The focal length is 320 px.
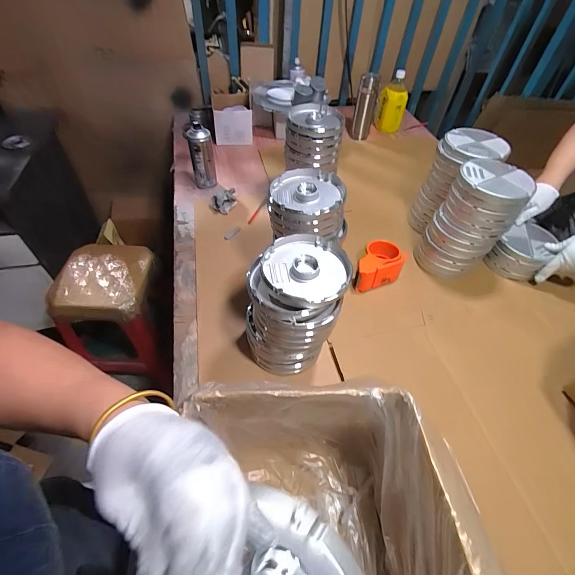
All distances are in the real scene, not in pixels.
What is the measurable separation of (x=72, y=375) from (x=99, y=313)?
0.74 metres

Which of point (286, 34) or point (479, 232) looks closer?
point (479, 232)

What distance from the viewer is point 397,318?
665mm

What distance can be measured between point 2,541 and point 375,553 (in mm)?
423

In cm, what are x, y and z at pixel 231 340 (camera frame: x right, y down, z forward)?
(-11.1, 10.4, 63.1)

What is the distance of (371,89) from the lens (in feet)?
3.45

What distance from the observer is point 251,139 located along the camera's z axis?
108.0 centimetres

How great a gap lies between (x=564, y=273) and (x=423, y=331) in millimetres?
423

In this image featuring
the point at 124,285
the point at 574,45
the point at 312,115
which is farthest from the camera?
the point at 574,45

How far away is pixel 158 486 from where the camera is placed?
175 mm

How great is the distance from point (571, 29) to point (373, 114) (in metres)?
0.94

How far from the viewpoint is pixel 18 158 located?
3.023 ft

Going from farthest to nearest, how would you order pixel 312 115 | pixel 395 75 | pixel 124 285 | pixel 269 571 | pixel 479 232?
pixel 395 75 → pixel 124 285 → pixel 312 115 → pixel 479 232 → pixel 269 571

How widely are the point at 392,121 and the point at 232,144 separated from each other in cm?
60.7

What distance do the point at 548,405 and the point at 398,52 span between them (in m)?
1.37

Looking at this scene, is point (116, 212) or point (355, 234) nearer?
point (355, 234)

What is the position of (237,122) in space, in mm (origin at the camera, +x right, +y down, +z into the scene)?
(-159, -524, 1022)

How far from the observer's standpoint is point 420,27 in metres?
1.21

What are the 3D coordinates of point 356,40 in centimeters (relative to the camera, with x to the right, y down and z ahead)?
(26.4, -95.0, 123.7)

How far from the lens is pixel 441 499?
1.009 feet

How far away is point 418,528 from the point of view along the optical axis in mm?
343

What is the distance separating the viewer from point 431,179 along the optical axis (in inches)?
30.91

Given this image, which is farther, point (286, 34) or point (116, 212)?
point (116, 212)
